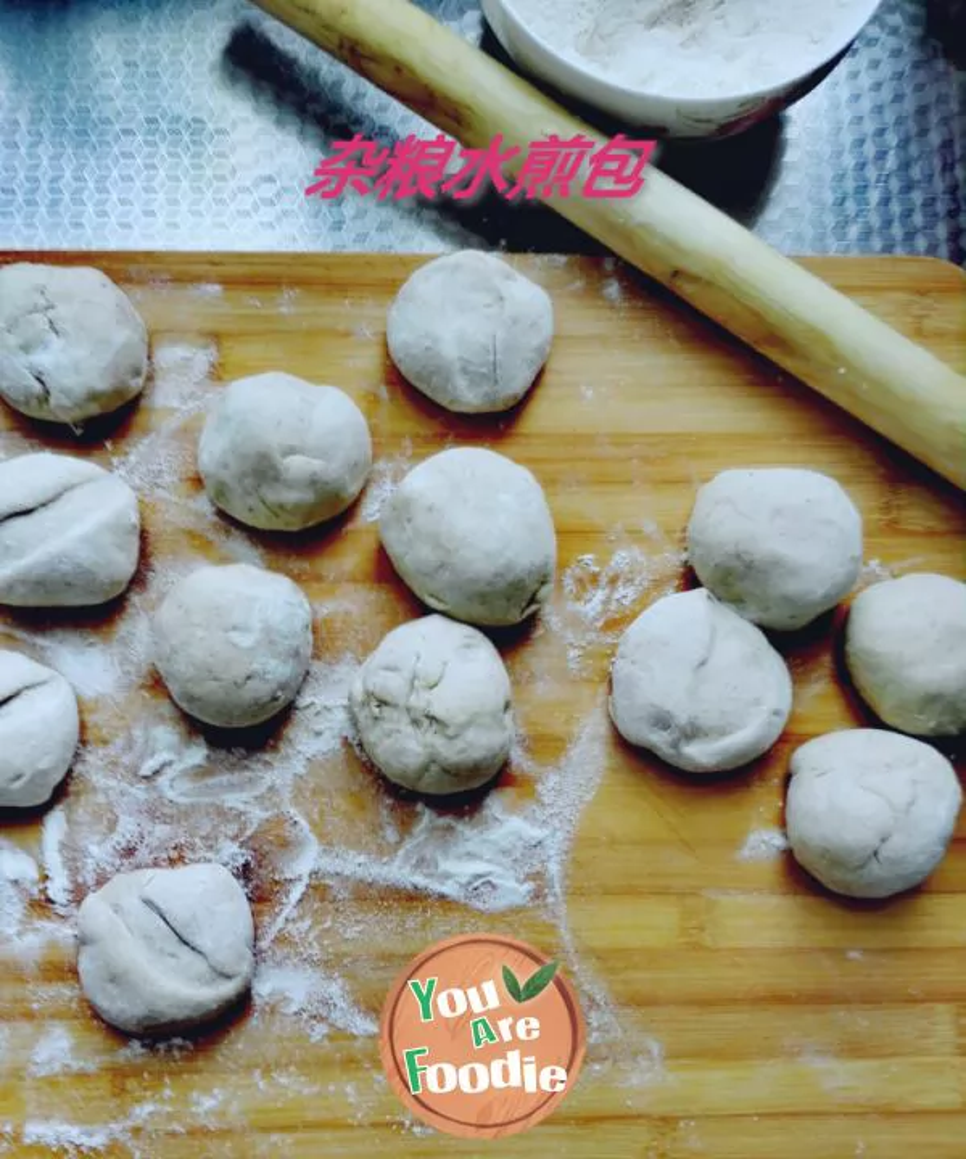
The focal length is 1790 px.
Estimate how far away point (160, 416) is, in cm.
55.1
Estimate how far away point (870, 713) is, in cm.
54.4
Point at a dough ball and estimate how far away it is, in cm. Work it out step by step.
Position in the image: (435, 707)
Endpoints: (414, 620), (454, 791)
Size in the image = √((454 − 414)² + (791 − 620)²) = 176 px
Physical size ≈ 5.1 cm
Depth = focal length × physical size / size in the image = 1790 × 5.1 / 176 = 51.9 cm
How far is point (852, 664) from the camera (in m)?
0.54
